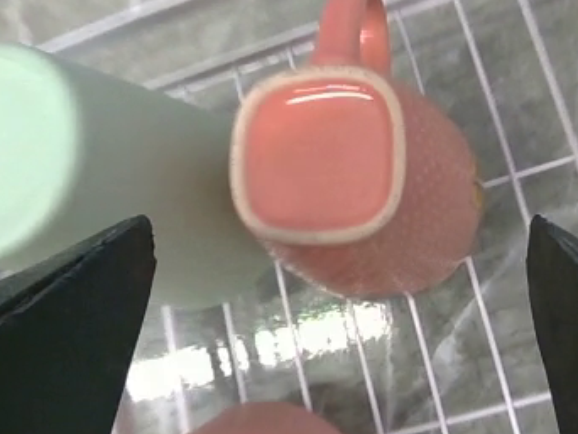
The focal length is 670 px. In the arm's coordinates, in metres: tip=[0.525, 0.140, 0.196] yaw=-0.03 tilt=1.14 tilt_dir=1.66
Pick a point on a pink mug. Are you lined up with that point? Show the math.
Pink mug: at (352, 174)
Where the gripper would land if lowered vertically: (380, 256)
Offset right in the picture ≈ -0.003 m
Offset up in the picture ≈ 0.020 m
Picture right, in the arm's axes = (cos(yaw), sin(yaw)) = (cos(-0.03), sin(-0.03)) = (1.000, -0.030)
Picture up, in the arm's axes = (-sin(yaw), cos(yaw)) = (0.030, 1.000)
Move = offset right · picture right + offset up · picture up = -0.003 · (1.000, -0.030) + 0.020 · (0.030, 1.000) = (-0.002, 0.020) m
Goal = tip + move = (0.525, 0.140) + (-0.002, 0.020) = (0.523, 0.160) m
Length of the move = √((-0.002)² + 0.020²) = 0.02010 m
Lined up (within 0.02 m)? 0.02010 ≥ 0.02, so no
